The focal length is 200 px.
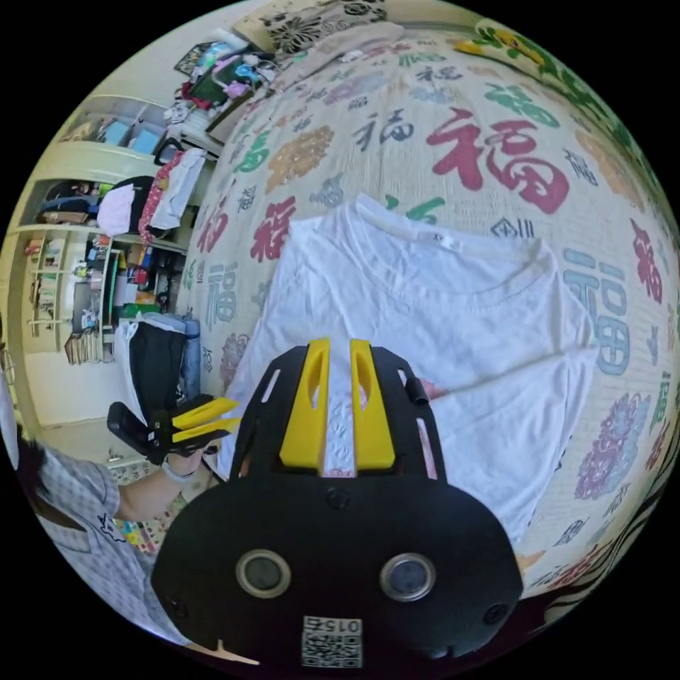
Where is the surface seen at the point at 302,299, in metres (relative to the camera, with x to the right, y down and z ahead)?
(-0.054, -0.066, 0.276)

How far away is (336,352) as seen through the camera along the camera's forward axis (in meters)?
0.25

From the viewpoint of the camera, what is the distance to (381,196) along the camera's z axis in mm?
209

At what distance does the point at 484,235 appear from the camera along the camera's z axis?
158 millimetres

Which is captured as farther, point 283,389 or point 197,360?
point 197,360

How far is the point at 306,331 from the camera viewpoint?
0.27m

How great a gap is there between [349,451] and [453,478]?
13.8 cm

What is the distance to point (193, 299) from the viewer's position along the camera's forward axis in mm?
476

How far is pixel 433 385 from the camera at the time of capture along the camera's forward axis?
7.67 inches

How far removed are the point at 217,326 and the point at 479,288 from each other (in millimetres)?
478

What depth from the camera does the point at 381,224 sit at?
212mm

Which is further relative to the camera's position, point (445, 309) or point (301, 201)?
point (301, 201)

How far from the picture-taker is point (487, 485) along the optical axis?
16.1 centimetres

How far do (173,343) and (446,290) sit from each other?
0.52 m

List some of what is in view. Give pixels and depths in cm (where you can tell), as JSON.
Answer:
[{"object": "bedspread", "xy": [495, 156]}, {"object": "white short sleeve shirt", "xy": [438, 297], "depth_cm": 18.7}]

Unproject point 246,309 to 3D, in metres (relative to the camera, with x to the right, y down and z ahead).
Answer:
(-0.175, -0.070, 0.344)

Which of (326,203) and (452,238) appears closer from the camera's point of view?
(452,238)

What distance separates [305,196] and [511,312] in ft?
1.08
